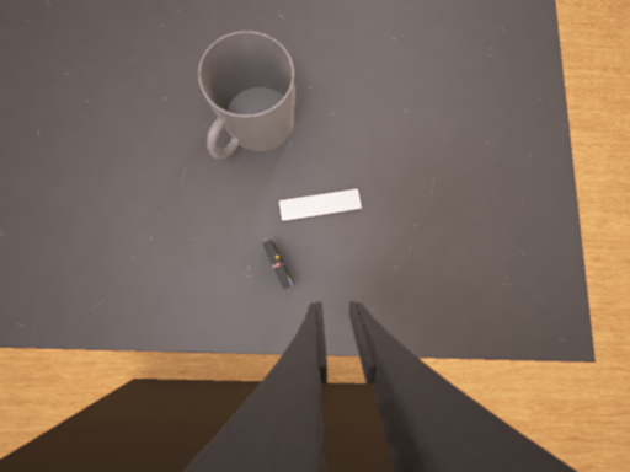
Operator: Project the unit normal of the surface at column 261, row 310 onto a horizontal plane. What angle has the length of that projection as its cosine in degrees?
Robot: About 90 deg.
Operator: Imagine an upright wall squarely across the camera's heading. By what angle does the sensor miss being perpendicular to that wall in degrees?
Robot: About 8 deg.
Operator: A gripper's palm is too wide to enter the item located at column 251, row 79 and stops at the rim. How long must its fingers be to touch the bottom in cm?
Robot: About 7.7 centimetres.
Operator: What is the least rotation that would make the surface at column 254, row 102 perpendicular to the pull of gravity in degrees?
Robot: About 0 deg.
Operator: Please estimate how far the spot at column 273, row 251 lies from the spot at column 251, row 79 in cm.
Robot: About 22.2 centimetres.
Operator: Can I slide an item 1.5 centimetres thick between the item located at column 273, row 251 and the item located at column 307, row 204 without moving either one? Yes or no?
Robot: Yes.
